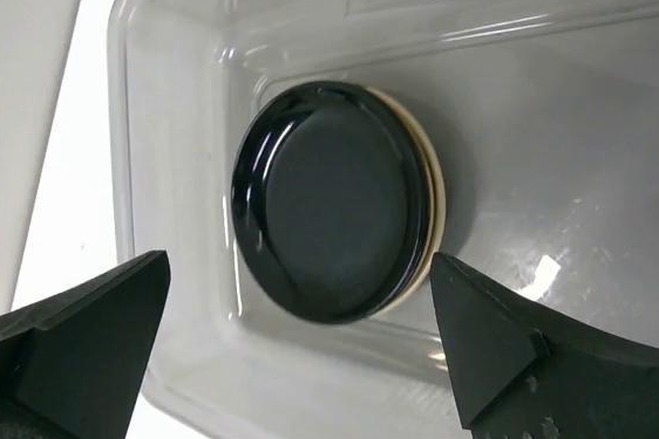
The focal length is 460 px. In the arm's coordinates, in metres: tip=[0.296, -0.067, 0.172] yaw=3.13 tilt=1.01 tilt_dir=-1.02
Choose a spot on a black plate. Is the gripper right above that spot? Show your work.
Black plate: pixel (332, 196)
Spot straight below the gripper: (479, 224)
Error right in the image ≈ -0.075 m
Error up in the image ≈ 0.015 m
Image right, in the arm's axes = (cos(yaw), sin(yaw)) = (cos(3.13), sin(3.13)) = (-1.000, 0.012)
Image up, in the arm's axes = (-sin(yaw), cos(yaw)) = (-0.012, -1.000)
Move = error right · image right + error up · image up = -0.075 · (-1.000, 0.012) + 0.015 · (-0.012, -1.000) = (0.075, -0.016) m
Goal = tip + move = (0.296, -0.067) + (0.075, -0.016) = (0.371, -0.083) m
Length of the move = √(0.075² + (-0.016)²) = 0.077 m
Lined up (within 0.02 m)? 0.077 ≥ 0.02, so no
